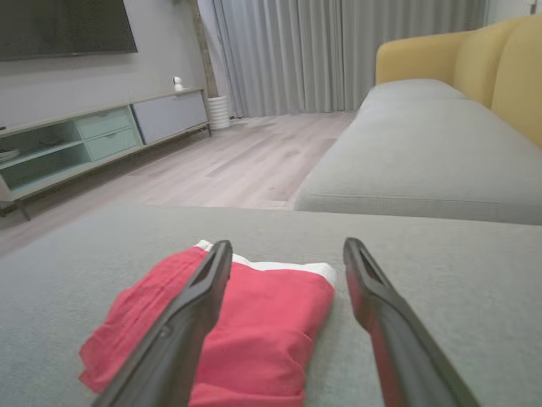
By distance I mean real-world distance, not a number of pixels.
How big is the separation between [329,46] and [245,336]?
371.8cm

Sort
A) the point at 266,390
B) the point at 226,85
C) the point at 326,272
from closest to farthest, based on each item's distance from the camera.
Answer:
the point at 266,390, the point at 326,272, the point at 226,85

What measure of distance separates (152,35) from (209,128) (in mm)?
974

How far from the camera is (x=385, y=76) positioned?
2535 millimetres

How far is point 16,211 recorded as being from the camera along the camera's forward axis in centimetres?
186.1

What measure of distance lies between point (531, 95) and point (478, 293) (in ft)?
3.093

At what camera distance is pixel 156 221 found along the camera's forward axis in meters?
0.493

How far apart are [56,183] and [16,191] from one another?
0.718 ft

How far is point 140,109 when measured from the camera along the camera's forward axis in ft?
7.594

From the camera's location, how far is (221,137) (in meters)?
3.067

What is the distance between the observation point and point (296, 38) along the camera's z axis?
3.411 meters

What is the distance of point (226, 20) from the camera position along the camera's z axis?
11.896ft

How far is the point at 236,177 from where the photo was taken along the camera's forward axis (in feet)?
5.922

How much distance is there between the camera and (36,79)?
1.935 meters

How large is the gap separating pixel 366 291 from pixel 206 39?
3884 mm

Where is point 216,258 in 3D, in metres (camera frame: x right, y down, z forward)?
(-0.019, 0.019, 0.097)

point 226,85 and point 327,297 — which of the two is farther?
point 226,85

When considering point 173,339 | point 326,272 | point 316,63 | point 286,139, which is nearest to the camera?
point 173,339

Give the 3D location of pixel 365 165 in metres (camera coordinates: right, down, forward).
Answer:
(0.214, -0.086, 0.632)

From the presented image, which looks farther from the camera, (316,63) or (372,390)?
(316,63)

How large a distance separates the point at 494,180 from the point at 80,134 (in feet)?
7.335

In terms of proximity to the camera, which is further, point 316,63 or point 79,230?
point 316,63

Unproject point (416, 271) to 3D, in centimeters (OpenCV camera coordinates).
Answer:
(14.6, 6.8, 26.7)
